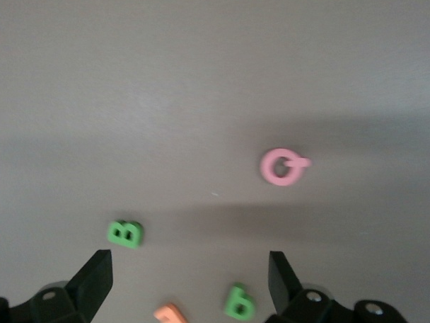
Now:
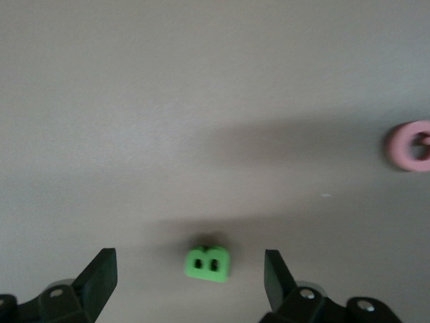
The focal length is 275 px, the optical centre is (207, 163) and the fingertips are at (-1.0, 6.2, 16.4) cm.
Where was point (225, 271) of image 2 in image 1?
[137, 241]
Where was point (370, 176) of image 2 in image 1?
[246, 184]
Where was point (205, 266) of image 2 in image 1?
[122, 236]
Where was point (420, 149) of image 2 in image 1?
[282, 168]
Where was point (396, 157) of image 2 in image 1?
[263, 172]
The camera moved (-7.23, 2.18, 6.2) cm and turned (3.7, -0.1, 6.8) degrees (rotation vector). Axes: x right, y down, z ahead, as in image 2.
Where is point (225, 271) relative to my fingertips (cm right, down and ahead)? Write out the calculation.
Same point in image 1: (137, 241)
Lens distortion: small
With the camera's turn undone = (137, 241) rotated by (-3.7, 0.1, -6.8) degrees = (147, 268)
Shift in x = 147 − 225 = -78 px
Pixels from centre = 147 − 207 = -60 px
Depth = (focal length × move right − pixels from centre × move ahead) / shift = (275 × (-7.23) − (-60) × 6.2) / (-78) = (-1988.25 − (-372)) / (-78) = -1616.25 / (-78) = 20.7 cm
Right of the camera = (x − centre x) × depth / focal length = (225 − 207) × 20.7 / 275 = 1.4 cm
Down from the camera = (y − centre y) × depth / focal length = (271 − 163) × 20.7 / 275 = 8.1 cm
From the fingertips = (right, down, depth) − fingertips = (1.4, 8.1, 20.7) − (-1.0, 6.2, 16.4) = (2.4, 1.9, 4.3) cm
Is that point where the fingertips would close? no
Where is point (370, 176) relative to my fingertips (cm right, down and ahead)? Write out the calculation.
Same point in image 1: (246, 184)
Lens distortion: small
With the camera's turn undone = (246, 184) rotated by (-3.7, 0.1, -6.8) degrees = (250, 197)
Shift in x = 250 − 370 = -120 px
Pixels from centre = 250 − 207 = 43 px
Depth = (focal length × move right − pixels from centre × move ahead) / shift = (275 × (-7.23) − 43 × 6.2) / (-120) = (-1988.25 − 266.6) / (-120) = -2254.85 / (-120) = 18.8 cm
Right of the camera = (x − centre x) × depth / focal length = (370 − 207) × 18.8 / 275 = 11.1 cm
Down from the camera = (y − centre y) × depth / focal length = (176 − 163) × 18.8 / 275 = 0.9 cm
From the fingertips = (right, down, depth) − fingertips = (11.1, 0.9, 18.8) − (-1.0, 6.2, 16.4) = (12.1, -5.3, 2.4) cm
Is that point where the fingertips would close? no
